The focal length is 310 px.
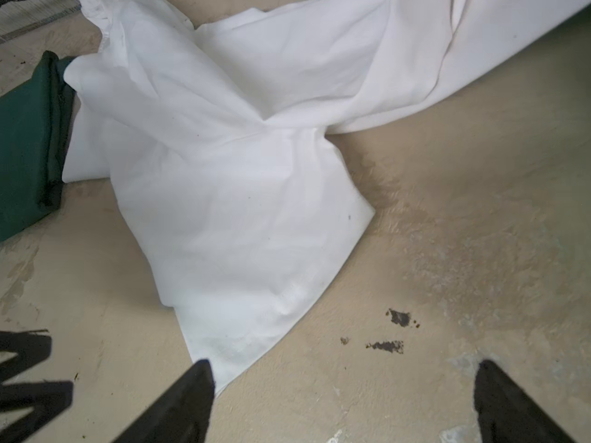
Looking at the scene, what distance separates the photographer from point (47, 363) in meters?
0.341

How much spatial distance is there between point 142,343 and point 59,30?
0.520m

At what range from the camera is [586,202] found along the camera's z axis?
15.2cm

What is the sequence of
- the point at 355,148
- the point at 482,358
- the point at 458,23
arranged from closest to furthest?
the point at 482,358 < the point at 458,23 < the point at 355,148

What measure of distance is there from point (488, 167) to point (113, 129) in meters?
0.361

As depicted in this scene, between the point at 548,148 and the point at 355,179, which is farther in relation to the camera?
the point at 355,179

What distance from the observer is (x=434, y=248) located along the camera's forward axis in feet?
0.617

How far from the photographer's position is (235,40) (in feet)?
1.098

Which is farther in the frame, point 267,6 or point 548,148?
point 267,6

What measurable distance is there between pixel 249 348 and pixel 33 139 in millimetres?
383

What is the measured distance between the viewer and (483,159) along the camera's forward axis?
0.608 ft

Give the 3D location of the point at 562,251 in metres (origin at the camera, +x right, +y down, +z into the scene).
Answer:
(0.150, 0.016, 0.153)

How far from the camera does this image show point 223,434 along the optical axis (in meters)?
0.230

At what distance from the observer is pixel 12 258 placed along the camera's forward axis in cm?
42.4

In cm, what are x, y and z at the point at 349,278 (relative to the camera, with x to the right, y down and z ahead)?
(3.8, 3.6, 21.2)

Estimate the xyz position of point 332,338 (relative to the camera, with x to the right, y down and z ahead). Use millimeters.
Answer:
(26, 72, 208)

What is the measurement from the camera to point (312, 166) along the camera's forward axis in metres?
0.248

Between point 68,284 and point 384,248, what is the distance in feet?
1.074

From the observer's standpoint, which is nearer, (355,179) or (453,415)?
(453,415)

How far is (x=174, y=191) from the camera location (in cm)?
31.8

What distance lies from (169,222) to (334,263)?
0.562 feet

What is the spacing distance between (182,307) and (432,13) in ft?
0.901

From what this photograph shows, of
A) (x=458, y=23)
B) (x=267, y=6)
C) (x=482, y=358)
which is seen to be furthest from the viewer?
(x=267, y=6)
